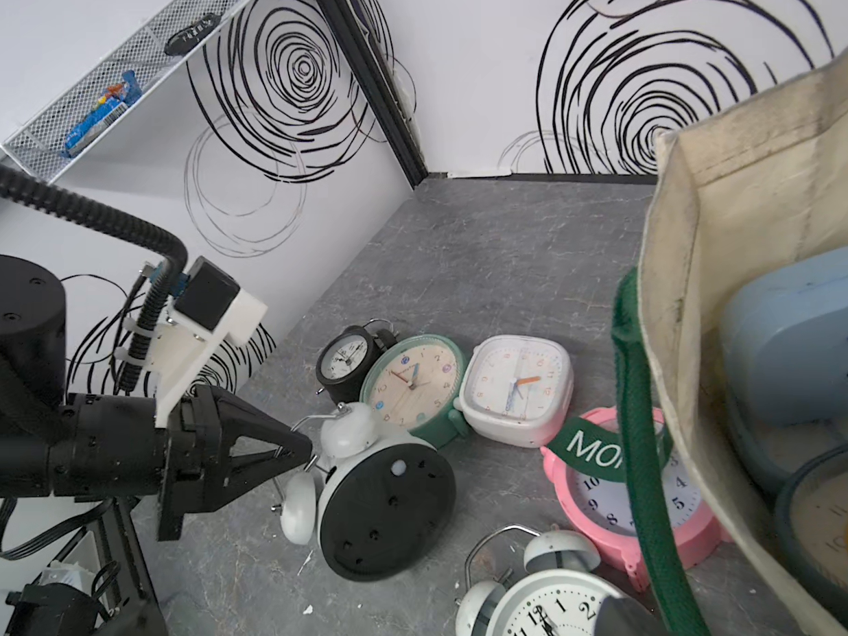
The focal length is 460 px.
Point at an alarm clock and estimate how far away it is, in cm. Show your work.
Location: (519, 381)
Opposite edges: (500, 441), (530, 337)
Size in the image = sqrt((530 - 500)^2 + (441 - 337)^2) = 108 px
Real size ≈ 9.7 cm
Depth = focal length * real size / size in the image = 460 * 9.7 / 108 = 41.3 cm
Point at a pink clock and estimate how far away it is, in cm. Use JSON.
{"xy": [596, 501], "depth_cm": 33.4}
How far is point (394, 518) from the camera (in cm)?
34.9
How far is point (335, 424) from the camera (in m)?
0.342
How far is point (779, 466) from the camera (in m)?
0.285
